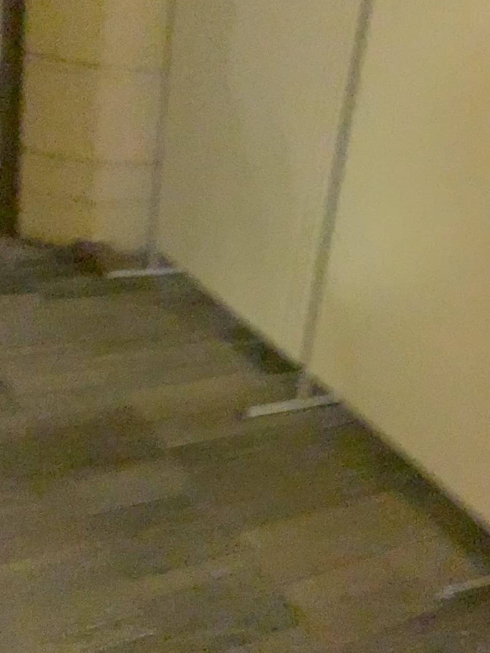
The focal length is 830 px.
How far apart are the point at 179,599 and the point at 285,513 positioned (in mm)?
425

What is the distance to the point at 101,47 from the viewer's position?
350 centimetres

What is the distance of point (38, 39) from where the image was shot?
3.52 metres

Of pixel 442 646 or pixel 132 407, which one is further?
pixel 132 407

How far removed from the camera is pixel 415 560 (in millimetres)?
2037

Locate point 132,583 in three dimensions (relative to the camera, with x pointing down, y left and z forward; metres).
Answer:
(0.56, 0.24, 1.85)

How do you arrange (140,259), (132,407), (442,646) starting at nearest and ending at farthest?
(442,646)
(132,407)
(140,259)

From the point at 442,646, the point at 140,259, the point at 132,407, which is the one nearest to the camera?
the point at 442,646

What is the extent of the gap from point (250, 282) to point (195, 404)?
1.72 ft

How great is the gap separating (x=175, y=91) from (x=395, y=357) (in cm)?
163

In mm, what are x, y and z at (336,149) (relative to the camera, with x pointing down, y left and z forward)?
(-519, -268, 2405)

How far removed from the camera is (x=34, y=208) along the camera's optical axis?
12.5 ft

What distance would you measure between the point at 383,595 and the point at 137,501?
2.12 feet

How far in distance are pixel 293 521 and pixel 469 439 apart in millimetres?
490

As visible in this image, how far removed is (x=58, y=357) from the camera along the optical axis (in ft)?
9.20

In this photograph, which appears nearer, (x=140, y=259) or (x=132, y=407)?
(x=132, y=407)

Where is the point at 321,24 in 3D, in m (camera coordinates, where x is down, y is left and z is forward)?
(-0.90, -0.22, 2.41)

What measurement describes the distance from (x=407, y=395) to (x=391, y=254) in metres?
0.38

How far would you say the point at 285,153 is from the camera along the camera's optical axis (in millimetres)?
2636

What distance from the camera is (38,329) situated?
2979mm

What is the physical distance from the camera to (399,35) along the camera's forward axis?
2113mm

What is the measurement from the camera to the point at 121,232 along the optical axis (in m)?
3.86
